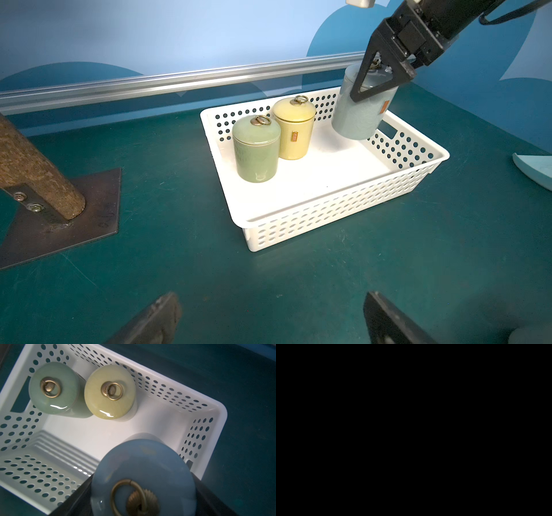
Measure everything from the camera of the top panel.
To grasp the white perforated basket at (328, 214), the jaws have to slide right.
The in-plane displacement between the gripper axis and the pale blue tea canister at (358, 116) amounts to 132 mm right and 45 mm up.
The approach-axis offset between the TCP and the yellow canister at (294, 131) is 285 mm.
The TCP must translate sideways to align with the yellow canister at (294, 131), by 40 mm right.
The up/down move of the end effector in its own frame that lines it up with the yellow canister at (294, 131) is 16 mm up.
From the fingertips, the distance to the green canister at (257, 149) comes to 229 mm.
